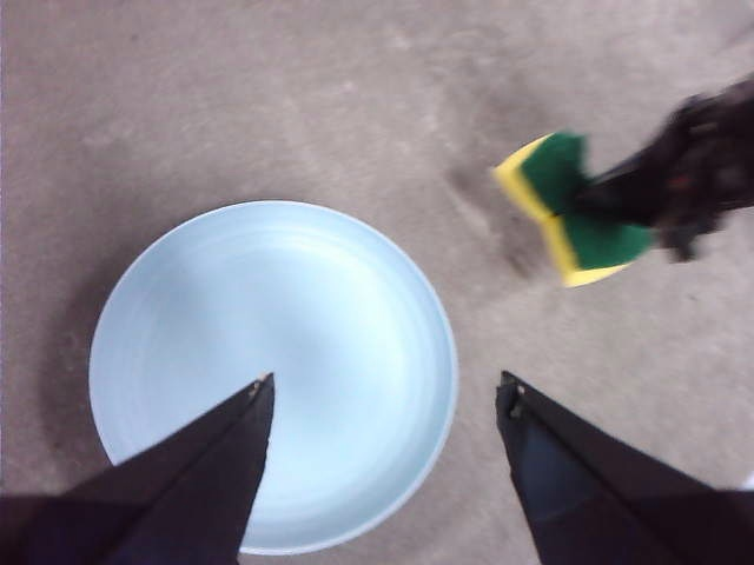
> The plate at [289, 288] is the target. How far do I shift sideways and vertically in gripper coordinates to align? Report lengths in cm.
left 6.2 cm; down 5.1 cm
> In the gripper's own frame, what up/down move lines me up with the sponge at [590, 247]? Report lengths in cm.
down 2.7 cm
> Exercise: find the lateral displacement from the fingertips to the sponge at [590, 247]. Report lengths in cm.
right 12.9 cm
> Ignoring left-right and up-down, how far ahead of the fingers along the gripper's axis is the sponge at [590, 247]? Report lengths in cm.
approximately 22.2 cm
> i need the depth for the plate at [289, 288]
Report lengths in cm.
approximately 34.0 cm
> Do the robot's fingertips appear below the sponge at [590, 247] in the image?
yes
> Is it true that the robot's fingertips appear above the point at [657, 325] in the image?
no
